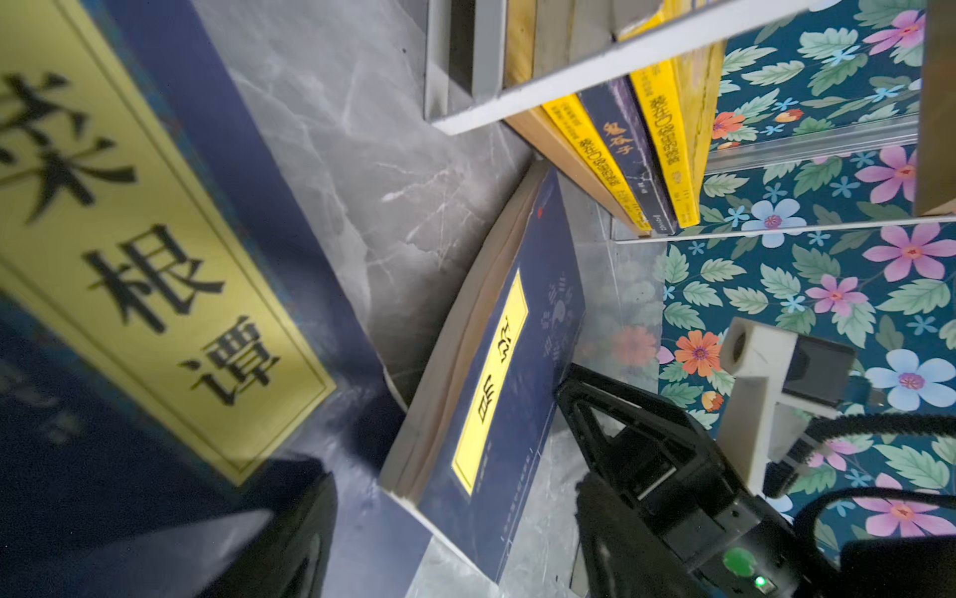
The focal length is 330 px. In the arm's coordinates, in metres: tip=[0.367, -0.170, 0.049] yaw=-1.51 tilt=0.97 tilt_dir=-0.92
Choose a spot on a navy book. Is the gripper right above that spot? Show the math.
Navy book: pixel (609, 100)
Spot straight below the gripper: (426, 483)
Offset right in the image ≈ 0.059 m
Offset up in the image ≈ 0.122 m
Image right, in the arm's axes = (cos(yaw), sin(yaw)) = (cos(-1.51), sin(-1.51)) = (0.061, -0.998)
Image up, in the arm's axes = (-sin(yaw), cos(yaw)) = (0.998, 0.061)
Move = offset right × image right + offset up × image up = 0.059 × (0.061, -0.998) + 0.122 × (0.998, 0.061) = (0.125, -0.051) m
New position = tip + move = (0.367, -0.170) + (0.125, -0.051) = (0.492, -0.221) m
Distance to move = √(0.125² + (-0.051)²) = 0.135 m
Lined up (within 0.02 m)? 0.135 ≥ 0.02, so no
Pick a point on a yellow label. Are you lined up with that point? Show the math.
Yellow label: pixel (127, 264)
Spot straight below the gripper: (426, 483)
Offset right in the image ≈ -0.065 m
Offset up in the image ≈ 0.057 m
Image right, in the arm's axes = (cos(yaw), sin(yaw)) = (cos(-1.51), sin(-1.51)) = (0.061, -0.998)
Image up, in the arm's axes = (-sin(yaw), cos(yaw)) = (0.998, 0.061)
Move = offset right × image right + offset up × image up = -0.065 × (0.061, -0.998) + 0.057 × (0.998, 0.061) = (0.053, 0.068) m
New position = tip + move = (0.367, -0.170) + (0.053, 0.068) = (0.420, -0.102) m
Distance to move = √(0.053² + 0.068²) = 0.086 m
Lined up (within 0.02 m)? 0.086 ≥ 0.02, so no
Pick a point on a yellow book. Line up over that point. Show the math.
Yellow book: pixel (565, 110)
Spot straight below the gripper: (426, 483)
Offset right in the image ≈ 0.053 m
Offset up in the image ≈ 0.121 m
Image right, in the arm's axes = (cos(yaw), sin(yaw)) = (cos(-1.51), sin(-1.51)) = (0.061, -0.998)
Image up, in the arm's axes = (-sin(yaw), cos(yaw)) = (0.998, 0.061)
Move = offset right × image right + offset up × image up = 0.053 × (0.061, -0.998) + 0.121 × (0.998, 0.061) = (0.124, -0.046) m
New position = tip + move = (0.367, -0.170) + (0.124, -0.046) = (0.491, -0.216) m
Distance to move = √(0.124² + (-0.046)²) = 0.132 m
Already lined up (within 0.02 m)? 0.132 ≥ 0.02, so no
